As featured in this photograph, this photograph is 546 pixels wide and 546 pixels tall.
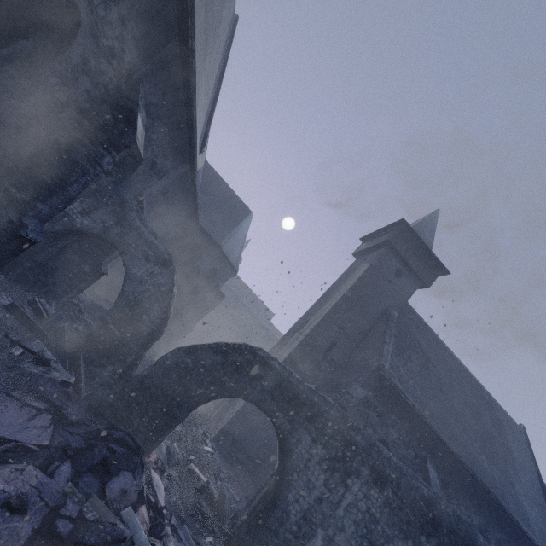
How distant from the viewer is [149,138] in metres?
7.98

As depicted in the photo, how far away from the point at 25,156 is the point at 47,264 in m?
4.78

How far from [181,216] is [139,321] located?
969 cm

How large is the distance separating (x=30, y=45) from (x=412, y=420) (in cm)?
1606

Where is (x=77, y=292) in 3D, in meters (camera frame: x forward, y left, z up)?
(9.24, 6.63, -0.65)

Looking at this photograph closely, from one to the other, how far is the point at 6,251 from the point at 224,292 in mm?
33134

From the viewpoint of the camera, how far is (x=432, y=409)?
12539mm

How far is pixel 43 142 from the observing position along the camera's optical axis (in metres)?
5.50

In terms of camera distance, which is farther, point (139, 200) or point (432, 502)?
point (139, 200)

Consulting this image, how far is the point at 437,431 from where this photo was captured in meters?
11.3

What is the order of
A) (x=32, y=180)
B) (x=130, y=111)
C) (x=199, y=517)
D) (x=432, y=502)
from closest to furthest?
(x=32, y=180) → (x=130, y=111) → (x=199, y=517) → (x=432, y=502)

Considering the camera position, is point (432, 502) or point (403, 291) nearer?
point (432, 502)

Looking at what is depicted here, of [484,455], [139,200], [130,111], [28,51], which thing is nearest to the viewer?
[28,51]

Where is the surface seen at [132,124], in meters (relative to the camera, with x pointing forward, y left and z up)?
(5.92, 3.04, 3.21)

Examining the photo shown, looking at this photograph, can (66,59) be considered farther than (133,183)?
No

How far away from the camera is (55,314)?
24.6ft

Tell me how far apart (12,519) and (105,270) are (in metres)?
7.61

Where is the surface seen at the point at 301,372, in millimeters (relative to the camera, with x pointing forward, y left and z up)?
(13375, -1400, -4869)

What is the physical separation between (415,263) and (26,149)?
55.8ft

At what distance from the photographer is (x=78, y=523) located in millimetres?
3607

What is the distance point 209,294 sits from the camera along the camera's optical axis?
20125 millimetres

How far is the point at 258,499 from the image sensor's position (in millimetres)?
6992

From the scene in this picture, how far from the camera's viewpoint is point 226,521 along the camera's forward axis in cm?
702
